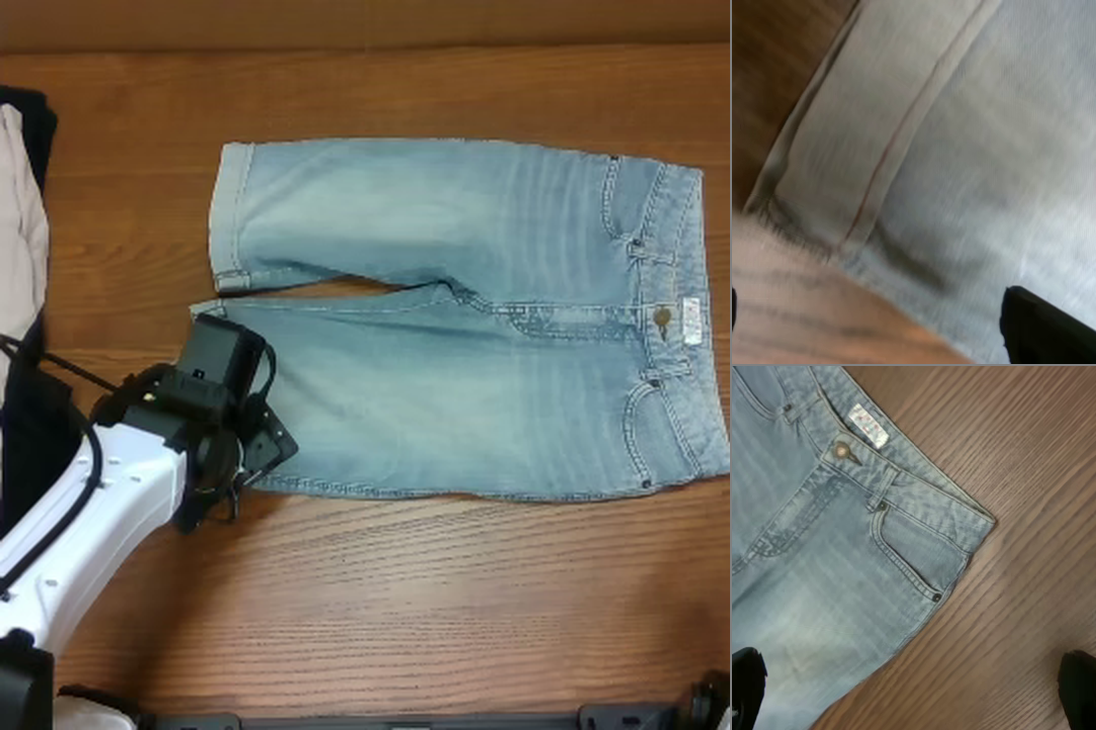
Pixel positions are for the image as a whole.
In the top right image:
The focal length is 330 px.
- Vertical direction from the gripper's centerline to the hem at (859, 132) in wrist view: up
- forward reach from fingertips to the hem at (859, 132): 3.9 cm
